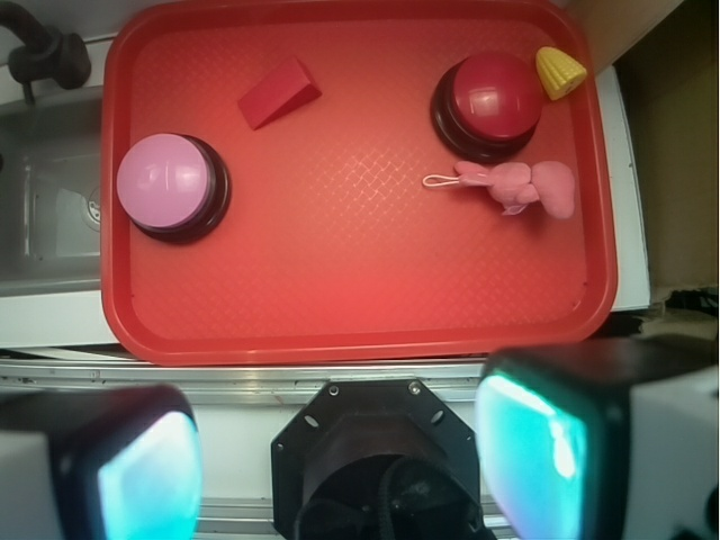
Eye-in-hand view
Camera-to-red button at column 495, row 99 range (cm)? ~27.0 centimetres
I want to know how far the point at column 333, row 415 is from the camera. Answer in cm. ~26.8 centimetres
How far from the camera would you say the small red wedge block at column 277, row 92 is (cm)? ~29.2 centimetres
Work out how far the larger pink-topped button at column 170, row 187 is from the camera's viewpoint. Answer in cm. ~26.9 centimetres
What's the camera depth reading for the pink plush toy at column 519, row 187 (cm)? ~27.1 centimetres
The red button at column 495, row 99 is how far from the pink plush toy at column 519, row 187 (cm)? ~6.8 centimetres
